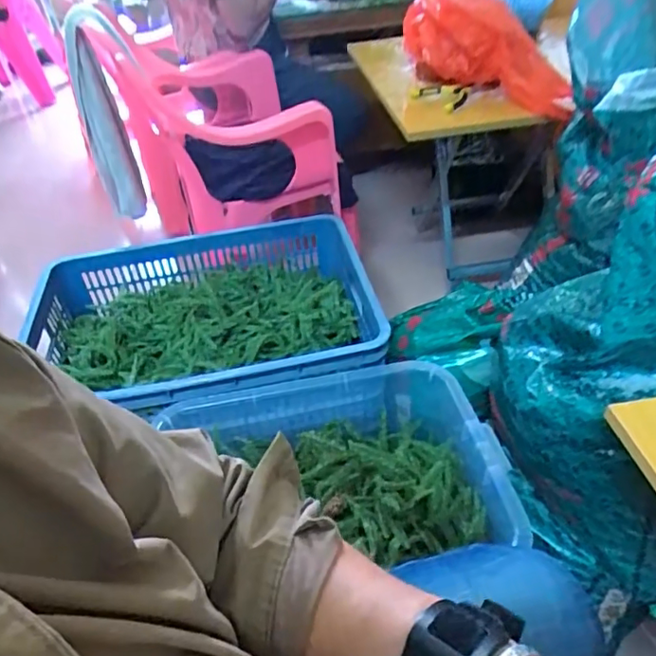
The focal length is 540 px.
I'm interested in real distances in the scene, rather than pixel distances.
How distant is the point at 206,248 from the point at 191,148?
0.271 meters

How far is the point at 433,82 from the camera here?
0.983 meters

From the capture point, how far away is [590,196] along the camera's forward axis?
2.402ft

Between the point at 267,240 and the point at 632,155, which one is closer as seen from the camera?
the point at 632,155

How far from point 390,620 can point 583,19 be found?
71.9cm

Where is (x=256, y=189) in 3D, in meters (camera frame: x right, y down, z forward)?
(-0.159, -0.307, 1.194)

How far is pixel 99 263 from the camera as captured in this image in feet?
3.620

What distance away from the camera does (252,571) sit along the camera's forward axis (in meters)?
0.291

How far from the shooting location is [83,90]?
4.157ft

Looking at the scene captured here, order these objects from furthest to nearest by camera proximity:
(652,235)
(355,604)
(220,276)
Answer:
(220,276), (652,235), (355,604)

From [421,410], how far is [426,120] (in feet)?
1.633

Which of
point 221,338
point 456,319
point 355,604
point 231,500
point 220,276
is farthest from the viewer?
point 220,276

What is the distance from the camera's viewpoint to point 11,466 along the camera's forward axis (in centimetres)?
16.9

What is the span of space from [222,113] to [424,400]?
3.466 ft

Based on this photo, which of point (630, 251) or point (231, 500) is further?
point (630, 251)

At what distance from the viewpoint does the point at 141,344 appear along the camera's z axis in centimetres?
105.7

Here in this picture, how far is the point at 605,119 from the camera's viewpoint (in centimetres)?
53.2

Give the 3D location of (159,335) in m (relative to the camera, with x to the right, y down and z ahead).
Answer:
(-0.331, 0.014, 1.048)

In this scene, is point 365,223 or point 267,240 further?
point 365,223

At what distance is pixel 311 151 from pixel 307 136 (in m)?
0.051

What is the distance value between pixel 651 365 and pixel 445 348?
336 millimetres

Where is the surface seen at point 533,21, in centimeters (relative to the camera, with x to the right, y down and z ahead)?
(40.1, -60.1, 108.0)

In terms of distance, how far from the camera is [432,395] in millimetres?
920
